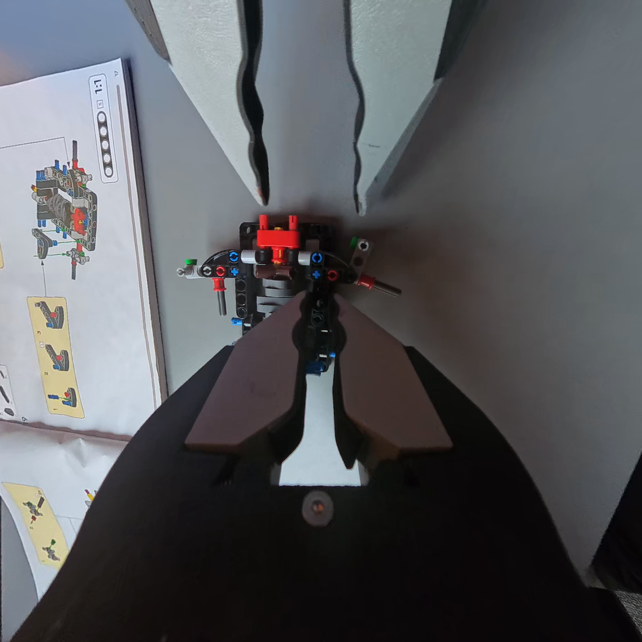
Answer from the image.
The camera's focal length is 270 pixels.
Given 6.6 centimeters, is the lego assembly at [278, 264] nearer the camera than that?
No
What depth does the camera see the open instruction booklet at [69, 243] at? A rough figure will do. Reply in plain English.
The open instruction booklet at [69, 243] has a depth from the camera of 20 centimeters.
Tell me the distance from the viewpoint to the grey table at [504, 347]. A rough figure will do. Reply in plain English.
The grey table at [504, 347] is at a depth of 15 centimeters.
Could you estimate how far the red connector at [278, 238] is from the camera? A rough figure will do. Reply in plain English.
The distance from the camera to the red connector at [278, 238] is 14 centimeters.
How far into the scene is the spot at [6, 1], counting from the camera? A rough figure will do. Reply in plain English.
The depth of the spot at [6, 1] is 18 centimeters.
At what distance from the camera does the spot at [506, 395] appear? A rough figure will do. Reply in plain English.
The spot at [506, 395] is at a depth of 15 centimeters.
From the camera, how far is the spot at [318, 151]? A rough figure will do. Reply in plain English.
The spot at [318, 151] has a depth from the camera of 15 centimeters.
